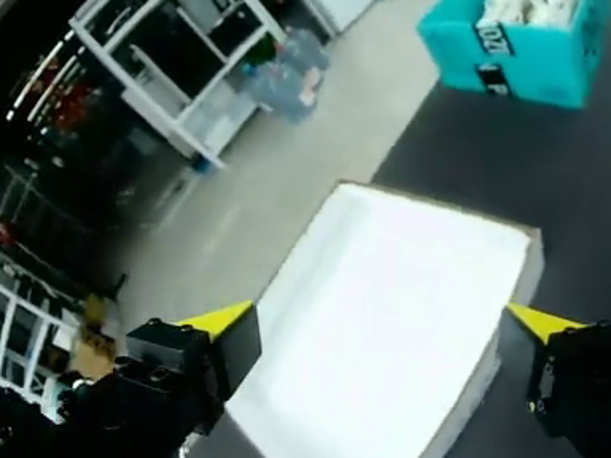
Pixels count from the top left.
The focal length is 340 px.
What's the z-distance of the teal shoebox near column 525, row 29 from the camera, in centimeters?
The camera is 33 cm from the teal shoebox near column 525, row 29.
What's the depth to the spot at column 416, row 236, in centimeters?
It's 47 cm away.
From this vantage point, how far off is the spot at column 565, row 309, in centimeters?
Close to 29 cm.
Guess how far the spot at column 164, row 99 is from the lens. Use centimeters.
The spot at column 164, row 99 sits about 242 cm away.
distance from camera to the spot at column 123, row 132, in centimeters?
Maybe 333 cm.
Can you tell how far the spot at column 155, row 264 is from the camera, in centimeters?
270 cm.
